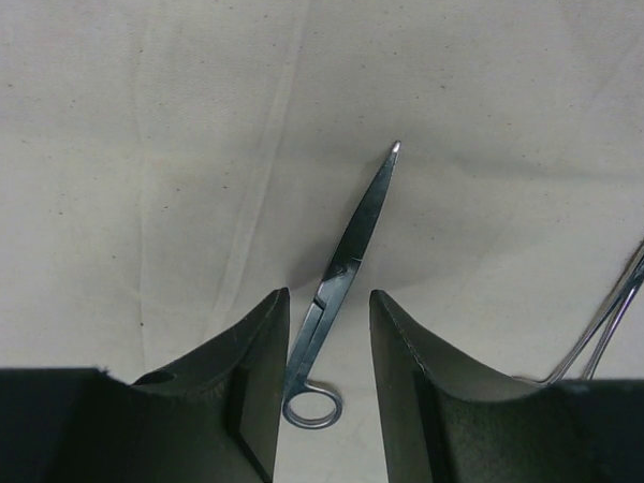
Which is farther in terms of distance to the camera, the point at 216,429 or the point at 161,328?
the point at 161,328

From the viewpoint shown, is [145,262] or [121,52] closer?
[121,52]

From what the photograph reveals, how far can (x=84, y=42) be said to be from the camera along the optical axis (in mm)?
118

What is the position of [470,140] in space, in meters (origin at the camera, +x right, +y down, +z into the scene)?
(0.045, -0.031, 0.128)

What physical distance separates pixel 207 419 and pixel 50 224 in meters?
0.123

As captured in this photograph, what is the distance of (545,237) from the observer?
0.144 m

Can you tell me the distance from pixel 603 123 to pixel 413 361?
0.323 feet

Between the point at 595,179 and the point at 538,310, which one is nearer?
the point at 595,179

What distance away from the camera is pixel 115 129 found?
129 millimetres

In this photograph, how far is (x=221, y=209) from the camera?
14.2cm

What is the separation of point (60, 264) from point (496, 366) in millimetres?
174

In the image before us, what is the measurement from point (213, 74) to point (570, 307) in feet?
0.494

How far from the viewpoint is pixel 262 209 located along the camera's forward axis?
0.141 meters

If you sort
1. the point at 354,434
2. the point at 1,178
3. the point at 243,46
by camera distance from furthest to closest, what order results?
the point at 354,434, the point at 1,178, the point at 243,46

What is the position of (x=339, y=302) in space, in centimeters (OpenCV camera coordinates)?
(0.7, 2.3, 15.9)

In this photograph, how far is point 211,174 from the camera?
13.6 centimetres

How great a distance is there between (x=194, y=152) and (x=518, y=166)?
4.01 inches

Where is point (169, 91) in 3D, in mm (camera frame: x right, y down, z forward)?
(-44, -43, 124)

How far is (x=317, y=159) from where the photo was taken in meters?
0.132

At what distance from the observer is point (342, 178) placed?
0.135 meters

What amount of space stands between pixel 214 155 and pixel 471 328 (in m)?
0.115

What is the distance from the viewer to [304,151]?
0.431 feet

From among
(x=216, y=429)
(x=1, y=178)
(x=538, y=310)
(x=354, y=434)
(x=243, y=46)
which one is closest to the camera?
(x=216, y=429)
